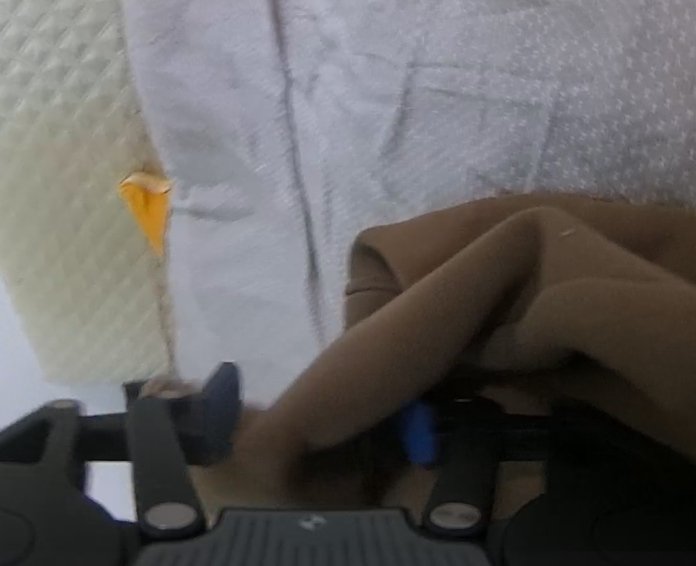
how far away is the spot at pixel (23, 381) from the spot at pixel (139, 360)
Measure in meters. roughly 0.369 m
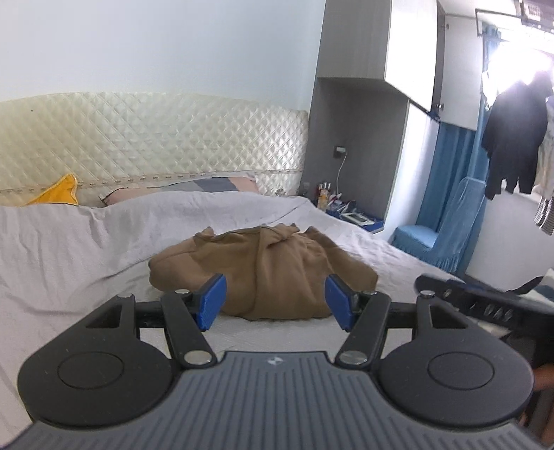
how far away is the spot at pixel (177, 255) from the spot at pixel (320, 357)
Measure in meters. roughly 0.588 m
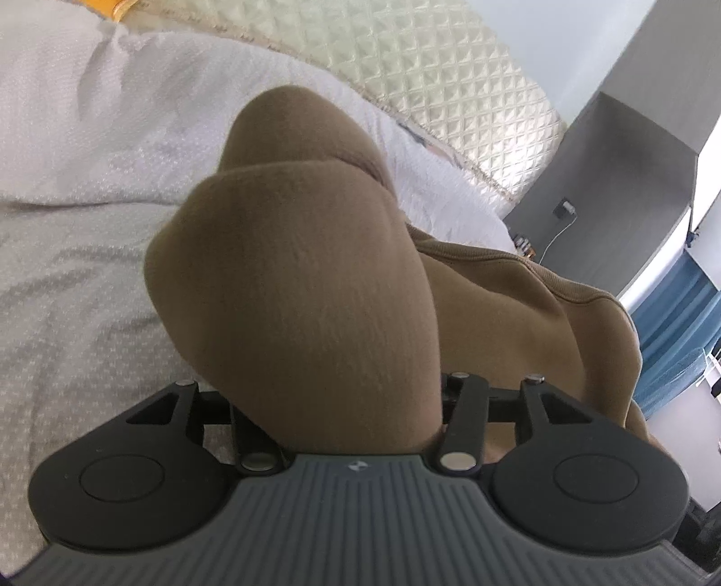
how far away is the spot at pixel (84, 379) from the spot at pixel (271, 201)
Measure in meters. roughly 0.125 m
